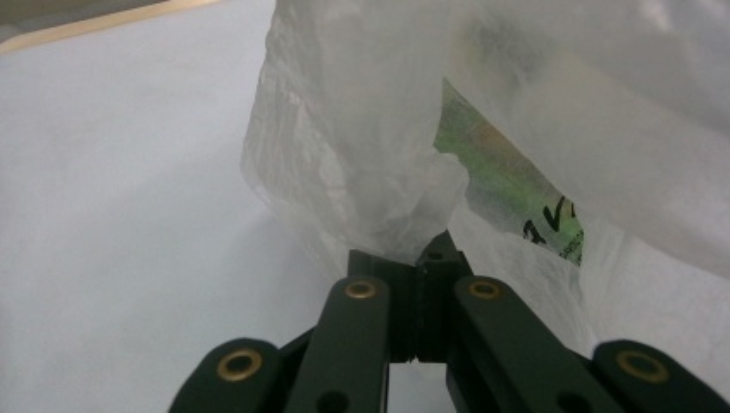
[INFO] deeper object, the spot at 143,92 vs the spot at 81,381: the spot at 143,92
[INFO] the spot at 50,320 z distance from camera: 6.5 inches
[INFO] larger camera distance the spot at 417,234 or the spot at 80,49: the spot at 80,49
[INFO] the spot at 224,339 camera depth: 6.5 inches
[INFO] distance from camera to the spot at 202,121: 9.3 inches
